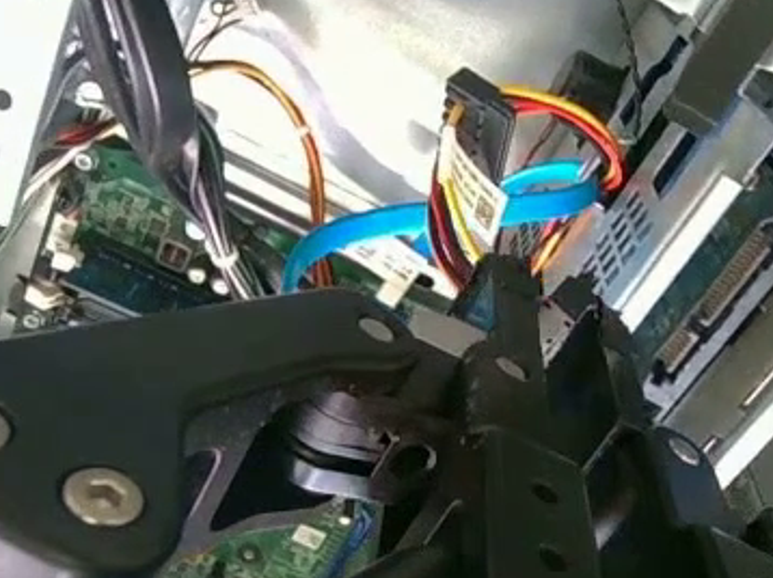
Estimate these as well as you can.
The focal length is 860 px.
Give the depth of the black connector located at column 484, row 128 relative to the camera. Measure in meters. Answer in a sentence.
The estimated depth of the black connector located at column 484, row 128 from the camera is 0.176 m.

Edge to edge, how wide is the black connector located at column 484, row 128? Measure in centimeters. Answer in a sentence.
A grasp on the black connector located at column 484, row 128 requires a jaw opening of about 1.2 cm.

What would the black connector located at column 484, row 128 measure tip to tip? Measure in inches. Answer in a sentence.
Measured along its longest side, the black connector located at column 484, row 128 is about 0.8 in.

